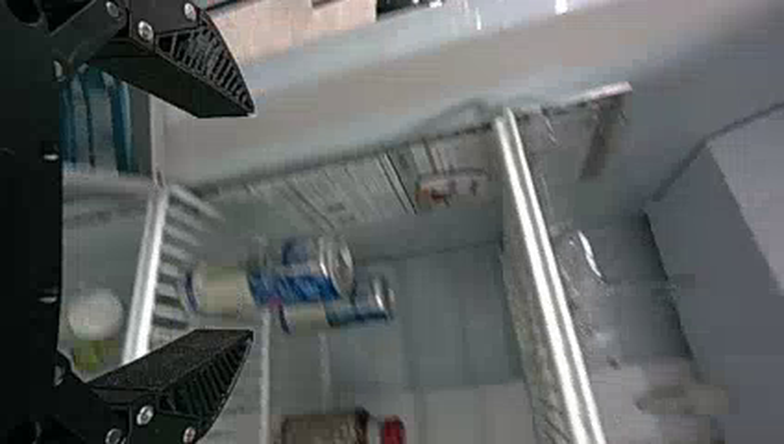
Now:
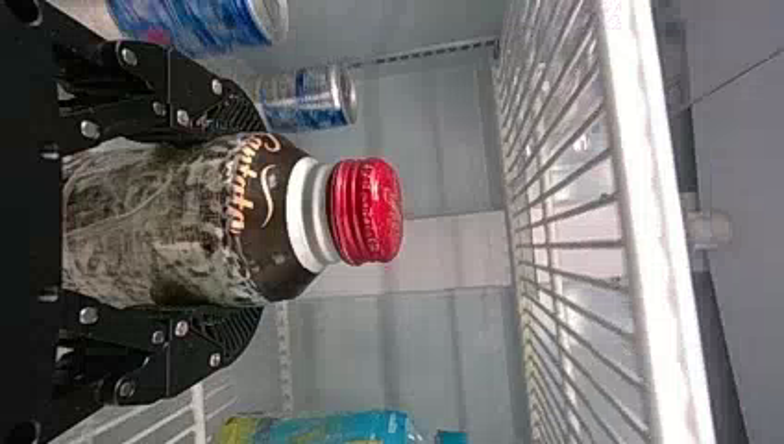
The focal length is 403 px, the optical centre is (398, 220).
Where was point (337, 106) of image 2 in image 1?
[381, 308]
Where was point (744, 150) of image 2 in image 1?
[717, 329]
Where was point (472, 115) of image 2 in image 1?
[488, 295]
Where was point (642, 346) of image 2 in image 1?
out of view
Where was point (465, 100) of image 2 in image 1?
[481, 283]
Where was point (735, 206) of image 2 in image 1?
[725, 377]
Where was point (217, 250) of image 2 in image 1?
out of view
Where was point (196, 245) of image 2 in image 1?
out of view
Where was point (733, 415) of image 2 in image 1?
out of view
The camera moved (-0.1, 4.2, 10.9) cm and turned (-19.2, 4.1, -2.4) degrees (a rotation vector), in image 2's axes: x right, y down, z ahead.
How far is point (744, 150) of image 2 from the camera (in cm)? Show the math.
Match in image 1: (717, 329)
Lens distortion: small
Corrected for the turn = (717, 329) rotated by (19.2, -4.1, 2.4) degrees = (661, 201)
Shift in x = 661 - 744 = -83 px
Pixels from centre = 661 - 398 = 263 px
Depth = (focal length · move right - pixels from centre · move ahead) / shift = (403 · (-0.1) - 263 · 10.9) / (-83) = (-40.3 - 2866.7) / (-83) = -2907 / (-83) = 35.0 cm
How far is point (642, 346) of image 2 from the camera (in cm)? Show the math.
Match in image 1: out of view, so can't triangulate
Depth ≈ 12.0 cm
